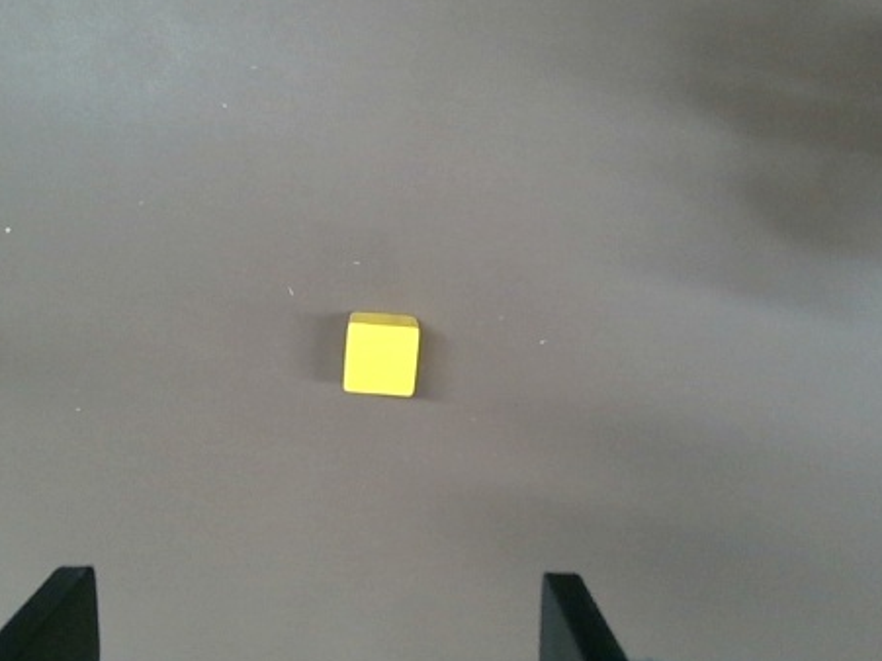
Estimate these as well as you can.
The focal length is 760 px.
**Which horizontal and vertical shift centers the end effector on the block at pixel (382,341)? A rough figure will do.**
18 millimetres right / 1 millimetre up.

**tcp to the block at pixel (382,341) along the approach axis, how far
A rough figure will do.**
Roughly 361 millimetres.

